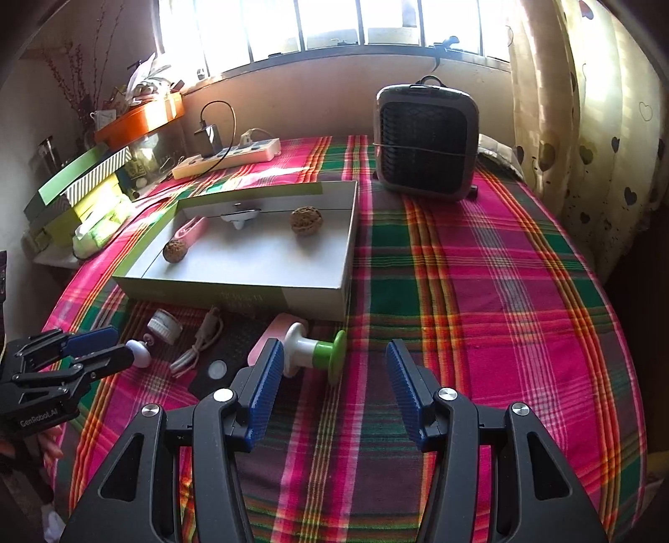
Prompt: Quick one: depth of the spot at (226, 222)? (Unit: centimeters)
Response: 28.7 centimeters, roughly.

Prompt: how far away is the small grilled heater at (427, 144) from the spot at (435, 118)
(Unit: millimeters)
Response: Close to 31 millimeters.

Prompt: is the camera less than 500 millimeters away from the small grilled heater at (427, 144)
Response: Yes

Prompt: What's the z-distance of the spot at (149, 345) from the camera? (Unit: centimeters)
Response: Close to 17.6 centimeters.

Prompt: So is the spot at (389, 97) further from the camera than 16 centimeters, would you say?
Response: Yes

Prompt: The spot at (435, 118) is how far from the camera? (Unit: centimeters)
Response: Approximately 20.4 centimeters.

